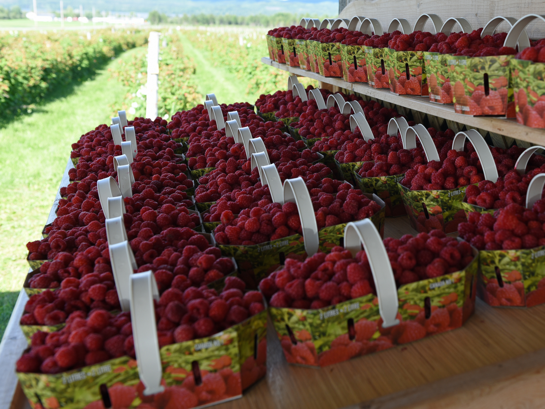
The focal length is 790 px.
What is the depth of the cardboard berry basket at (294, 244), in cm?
119.1
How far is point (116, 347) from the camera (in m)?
0.79
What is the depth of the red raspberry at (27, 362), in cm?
80.1
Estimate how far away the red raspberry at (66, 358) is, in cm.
82.2
